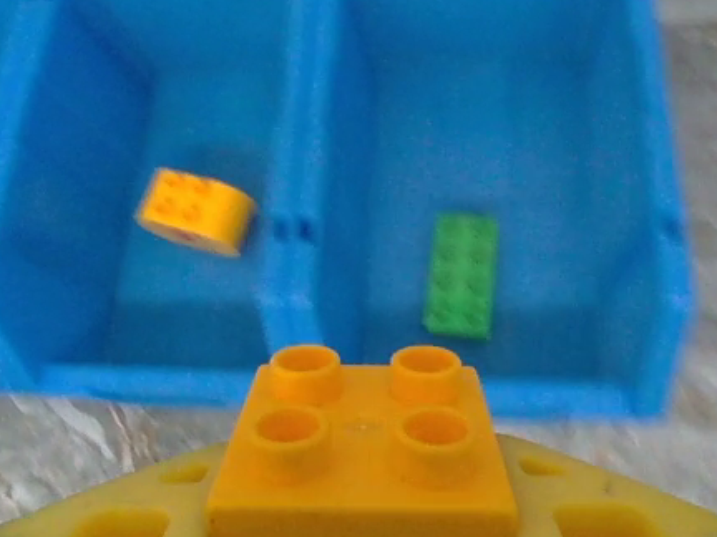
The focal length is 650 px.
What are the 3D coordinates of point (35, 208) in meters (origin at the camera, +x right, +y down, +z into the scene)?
(-0.161, -0.030, 0.320)

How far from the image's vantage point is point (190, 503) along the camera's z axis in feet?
0.241

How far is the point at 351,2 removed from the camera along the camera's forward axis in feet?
1.074

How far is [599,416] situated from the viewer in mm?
281

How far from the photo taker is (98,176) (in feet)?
1.222

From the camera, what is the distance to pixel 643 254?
26.3cm

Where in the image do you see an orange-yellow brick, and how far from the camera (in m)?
[362, 473], 0.068 m

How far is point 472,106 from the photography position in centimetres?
38.9

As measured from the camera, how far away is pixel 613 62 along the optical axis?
1.009ft

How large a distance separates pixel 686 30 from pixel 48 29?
1.206 ft

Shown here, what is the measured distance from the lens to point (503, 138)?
0.380 m

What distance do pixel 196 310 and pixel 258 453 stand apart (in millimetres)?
324

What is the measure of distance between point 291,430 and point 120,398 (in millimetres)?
287

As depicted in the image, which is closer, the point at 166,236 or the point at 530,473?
the point at 530,473

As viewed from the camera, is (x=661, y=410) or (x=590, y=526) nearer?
(x=590, y=526)

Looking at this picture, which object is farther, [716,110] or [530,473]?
[716,110]

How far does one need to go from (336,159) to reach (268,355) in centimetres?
12.8

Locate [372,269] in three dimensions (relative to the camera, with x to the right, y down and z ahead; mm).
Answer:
(8, 0, 371)
